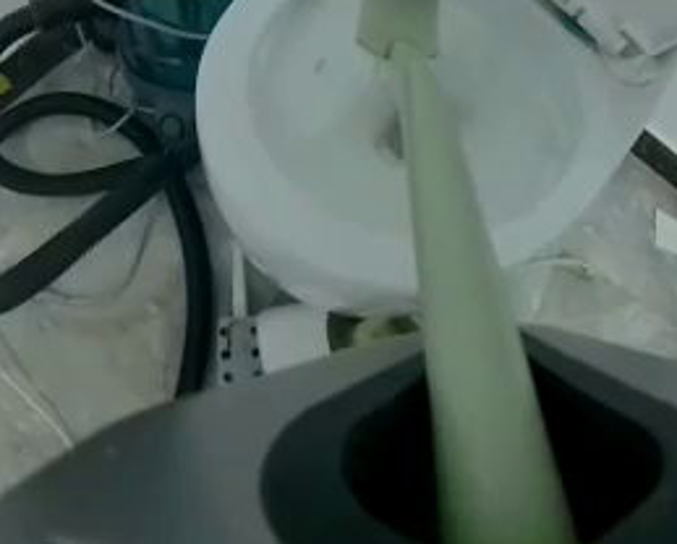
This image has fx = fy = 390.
> how far apart pixel (458,32) and pixel (537,105)
A: 5.8 inches
B: 11.3 inches
C: 21.9 inches
D: 42.5 inches
A
> What is the distance between pixel (589,330) and pixel (458,92), measured point to point?
A: 43.0 inches
B: 6.5 inches
C: 22.8 inches
D: 12.2 inches
C
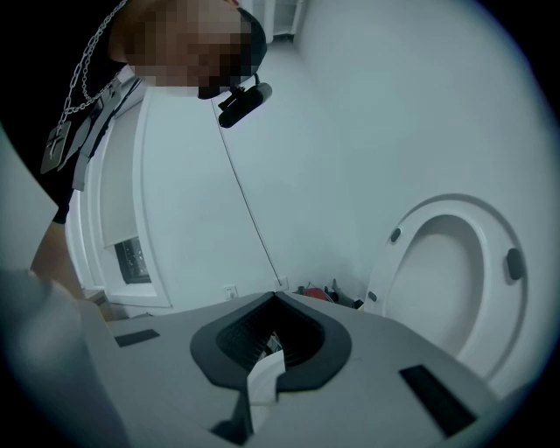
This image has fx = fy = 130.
> how far apart pixel (350,184) and pixel (261,186)
A: 2.6 inches
B: 22.5 inches
C: 5.4 inches
D: 11.0 inches
B
> What is the distance between pixel (247,171) and pixel (229,222), measured point to point?
A: 23.6 inches
B: 12.6 inches
B
